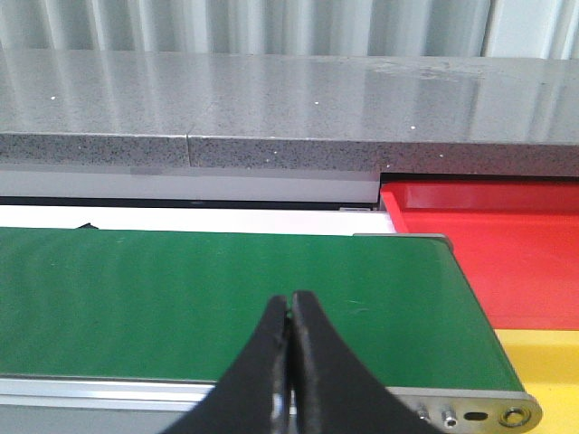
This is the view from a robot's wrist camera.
Input: How far laterally do the gripper fingers have to travel to be aligned with the yellow tray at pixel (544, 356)?
Output: From here, 17.5 cm to the right.
Input: How far forward along the gripper's axis does the yellow tray sit relative to the gripper's fingertips?
Output: Estimated 16.0 cm.
Input: Relative to the claw's center line in the wrist camera, how far up or down is the yellow tray?
Output: Roughly 13.7 cm down.
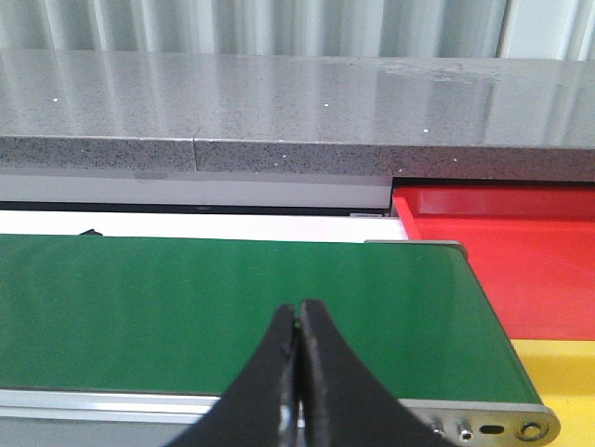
Input: How far laterally do the gripper fingers have to travel to be aligned with the yellow tray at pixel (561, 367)?
Output: From here, 17.5 cm to the right.
Input: How far forward along the gripper's axis does the yellow tray sit relative to the gripper's fingertips?
Output: Estimated 15.9 cm.
Input: Relative to the claw's center line in the wrist camera, how far up or down is the yellow tray?
Output: Roughly 13.6 cm down.
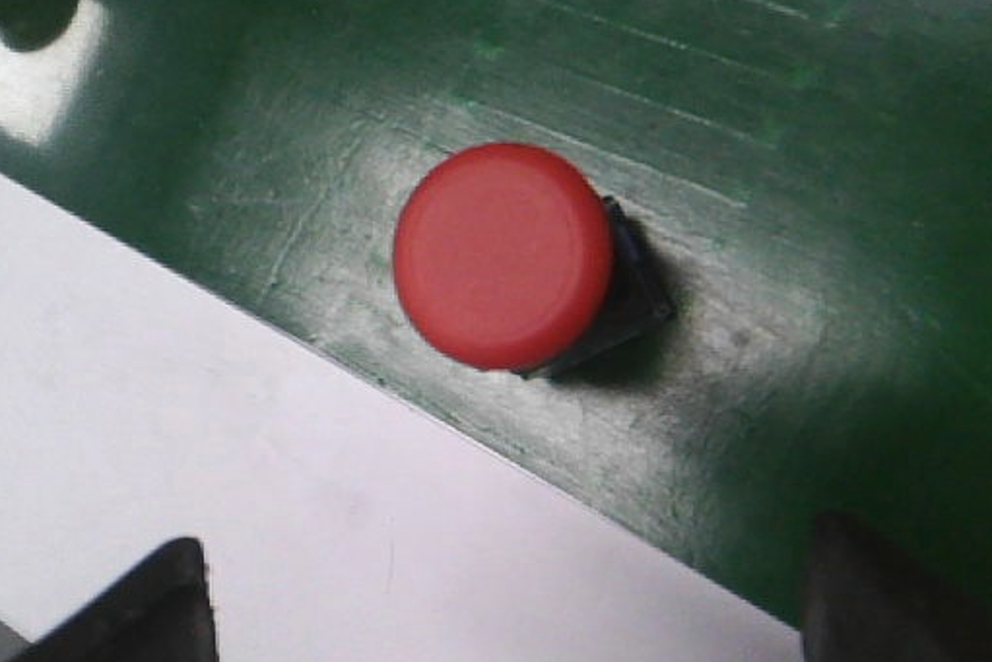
Input: How far laterally do the gripper fingers have to travel to be aligned with the red button?
Output: From here, 0.3 cm to the left.
Input: How far forward along the gripper's axis does the red button sit relative to the gripper's fingertips?
Output: Estimated 4.9 cm.
Input: Relative to the claw's center line in the wrist camera, how far up or down is the red button?
Output: Roughly 3.1 cm up.
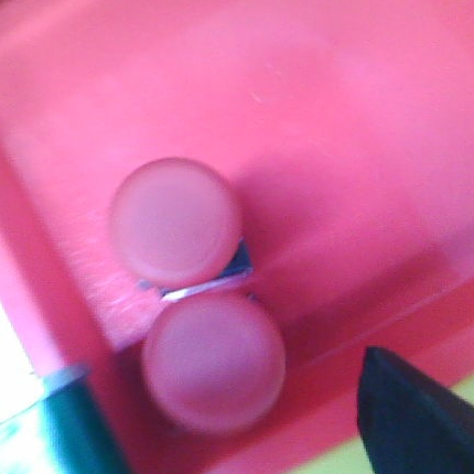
Input: How far laterally do the gripper fingers have to travel to be aligned with the red tray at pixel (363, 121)?
Output: From here, 7.4 cm to the right.
Input: How far forward along the gripper's axis does the red tray sit relative to the gripper's fingertips?
Output: Estimated 13.0 cm.
Input: Relative to the claw's center line in the wrist camera, how far up or down is the red tray?
Output: Roughly 4.0 cm up.
